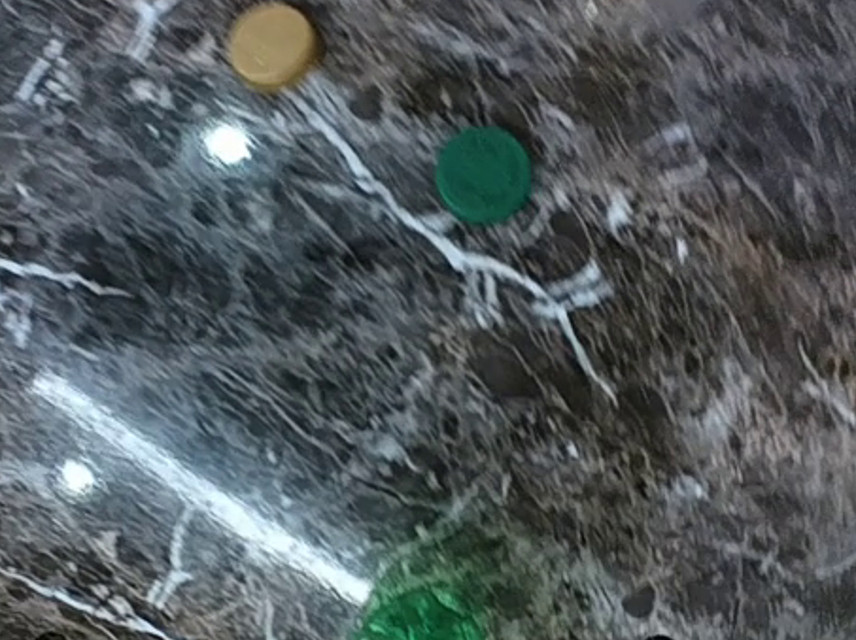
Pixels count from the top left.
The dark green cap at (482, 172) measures 37 millimeters across.
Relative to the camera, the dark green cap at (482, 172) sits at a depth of 246 millimeters.
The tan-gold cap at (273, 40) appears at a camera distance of 258 millimeters.
